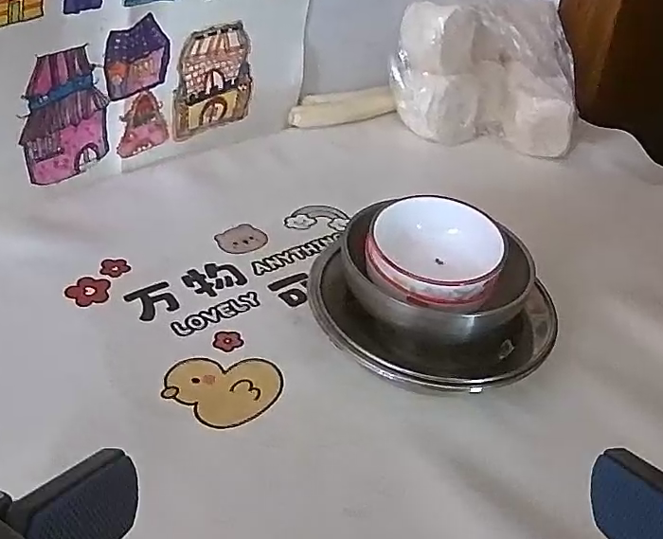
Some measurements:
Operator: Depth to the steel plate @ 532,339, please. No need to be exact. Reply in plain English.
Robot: Its depth is about 18in.
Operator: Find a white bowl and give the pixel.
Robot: 436,254
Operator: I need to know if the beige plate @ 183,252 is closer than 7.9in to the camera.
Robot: I don't see the beige plate anywhere in the frame.
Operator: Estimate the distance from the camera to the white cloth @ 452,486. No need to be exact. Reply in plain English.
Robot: It's roughly 15in from the lens.
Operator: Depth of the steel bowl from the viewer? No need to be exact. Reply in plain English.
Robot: 16in from the camera.
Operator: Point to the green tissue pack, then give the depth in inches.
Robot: I don't see the green tissue pack anywhere in the frame.
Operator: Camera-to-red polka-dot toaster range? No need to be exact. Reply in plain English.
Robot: I'd need a view that shows the red polka-dot toaster, and this one doesn't.
